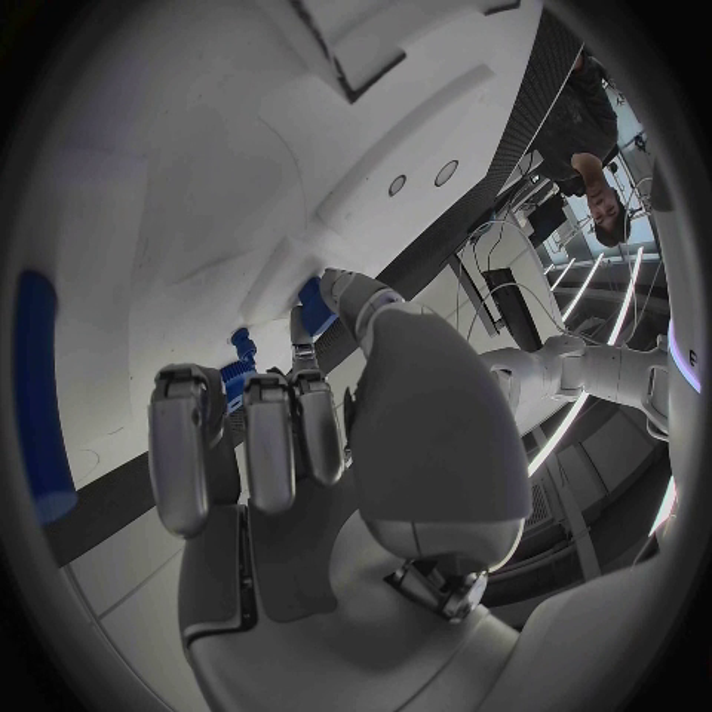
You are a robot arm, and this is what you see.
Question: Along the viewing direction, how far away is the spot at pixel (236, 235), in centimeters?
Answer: ~7.0 cm.

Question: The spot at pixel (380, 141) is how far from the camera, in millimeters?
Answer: ~72 mm.

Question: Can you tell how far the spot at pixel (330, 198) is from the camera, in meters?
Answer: ~0.088 m.

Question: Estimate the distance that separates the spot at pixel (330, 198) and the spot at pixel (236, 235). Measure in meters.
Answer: ~0.047 m.

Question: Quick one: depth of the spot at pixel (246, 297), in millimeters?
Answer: ~108 mm.

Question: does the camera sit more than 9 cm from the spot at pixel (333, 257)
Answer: Yes.

